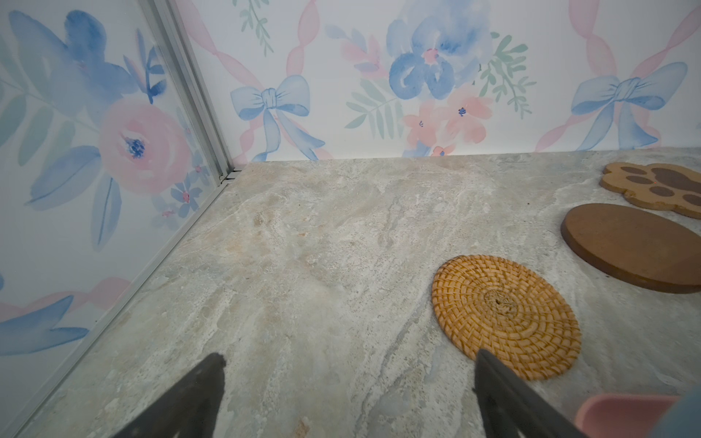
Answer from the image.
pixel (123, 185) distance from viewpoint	31.8 cm
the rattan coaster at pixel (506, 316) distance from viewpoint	19.5 cm
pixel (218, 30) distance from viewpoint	38.2 cm
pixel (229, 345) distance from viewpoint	20.4 cm
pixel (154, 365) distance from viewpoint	19.6 cm
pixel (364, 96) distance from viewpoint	41.8 cm
